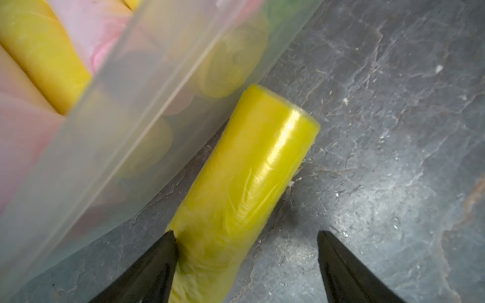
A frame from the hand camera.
Q1. How far would the fingers have to move in a straight line to touch the yellow roll seen at x=218, y=222? (Unit: inches) A rough figure will do. Format: JSON
A1. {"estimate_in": 1}

